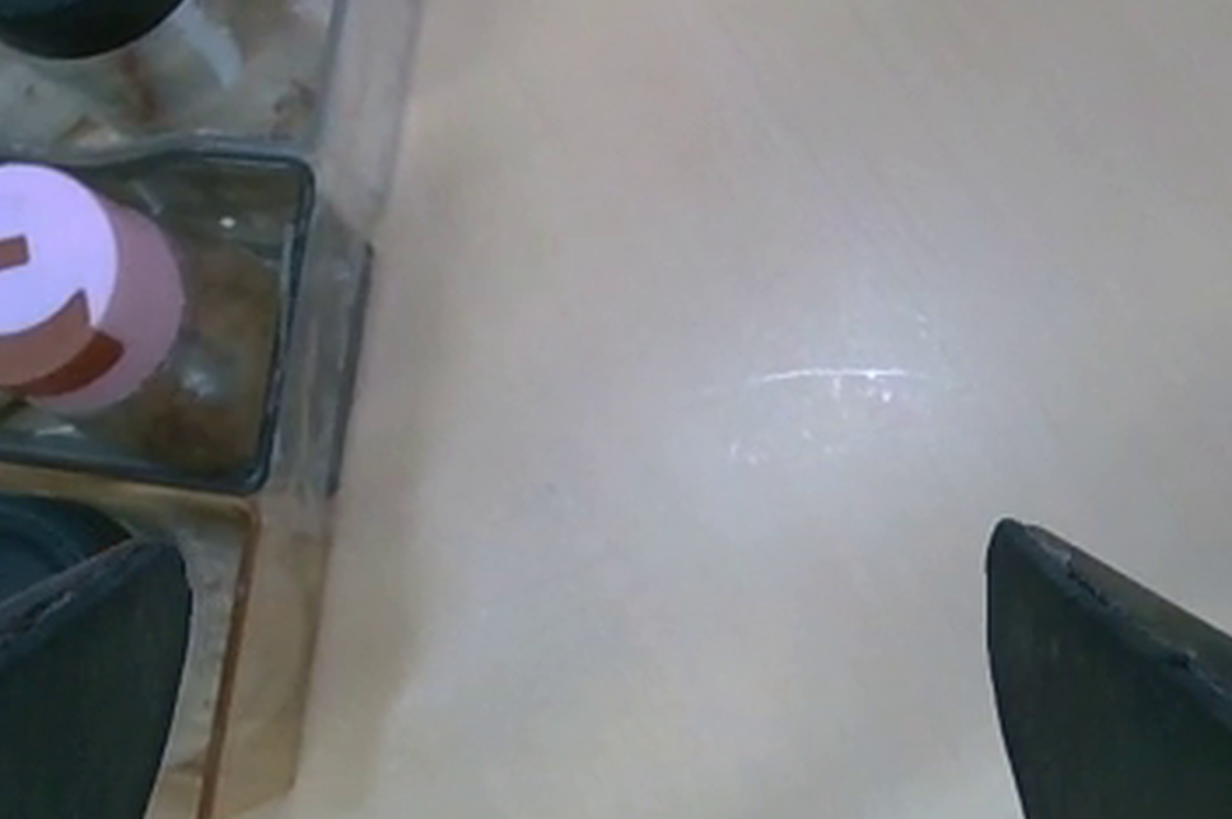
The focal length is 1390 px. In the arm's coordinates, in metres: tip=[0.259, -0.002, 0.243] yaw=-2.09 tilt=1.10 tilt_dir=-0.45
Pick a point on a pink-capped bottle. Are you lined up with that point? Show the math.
Pink-capped bottle: at (50, 292)
Where the gripper would land if lowered vertically: (718, 641)
Error right in the picture ≈ -0.126 m
Error up in the picture ≈ 0.066 m
Picture right, in the arm's axes = (cos(yaw), sin(yaw)) = (cos(-2.09), sin(-2.09)) = (-0.496, -0.868)
Picture up, in the arm's axes = (-sin(yaw), cos(yaw)) = (0.868, -0.496)
Move = error right × picture right + error up × picture up = -0.126 × (-0.496, -0.868) + 0.066 × (0.868, -0.496) = (0.120, 0.077) m
New position = tip + move = (0.259, -0.002) + (0.120, 0.077) = (0.379, 0.075) m
Length of the move = √(0.120² + 0.077²) = 0.143 m
Lined up (within 0.02 m)? 0.143 ≥ 0.02, so no
